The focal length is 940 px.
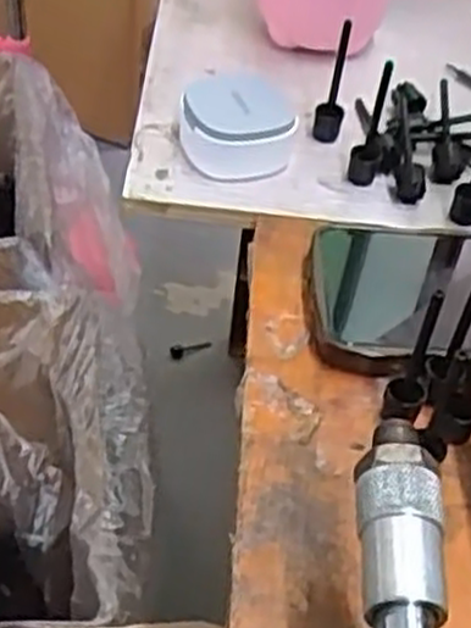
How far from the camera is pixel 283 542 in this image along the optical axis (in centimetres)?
32.3

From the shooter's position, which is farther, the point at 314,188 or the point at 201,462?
the point at 201,462

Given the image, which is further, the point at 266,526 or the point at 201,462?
the point at 201,462

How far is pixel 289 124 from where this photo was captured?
1.504ft

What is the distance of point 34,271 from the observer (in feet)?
2.698

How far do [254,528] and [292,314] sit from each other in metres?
0.108

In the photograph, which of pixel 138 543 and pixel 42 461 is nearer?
pixel 138 543

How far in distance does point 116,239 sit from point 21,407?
310 millimetres

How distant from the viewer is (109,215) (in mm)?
1067

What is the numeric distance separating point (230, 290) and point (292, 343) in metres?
1.024

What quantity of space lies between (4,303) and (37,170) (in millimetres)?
174

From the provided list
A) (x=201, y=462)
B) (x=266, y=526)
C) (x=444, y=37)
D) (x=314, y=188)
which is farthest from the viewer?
(x=201, y=462)

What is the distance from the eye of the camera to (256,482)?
340mm

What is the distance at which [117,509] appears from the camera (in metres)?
0.620

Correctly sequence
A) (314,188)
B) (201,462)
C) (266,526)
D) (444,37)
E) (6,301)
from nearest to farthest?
(266,526) → (314,188) → (444,37) → (6,301) → (201,462)

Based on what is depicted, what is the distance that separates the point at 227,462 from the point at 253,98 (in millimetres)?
832

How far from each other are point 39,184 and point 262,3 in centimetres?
37.5

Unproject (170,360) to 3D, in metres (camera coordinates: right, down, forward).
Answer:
(-0.093, 0.067, 1.322)

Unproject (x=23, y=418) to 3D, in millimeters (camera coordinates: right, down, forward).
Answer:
(-184, 92, 804)

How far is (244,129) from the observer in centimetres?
45.0

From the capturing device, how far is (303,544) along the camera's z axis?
0.323 m

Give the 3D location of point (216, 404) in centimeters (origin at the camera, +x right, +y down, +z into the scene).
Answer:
(-2.7, 12.6, 129.2)

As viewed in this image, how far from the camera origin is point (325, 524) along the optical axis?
327 mm
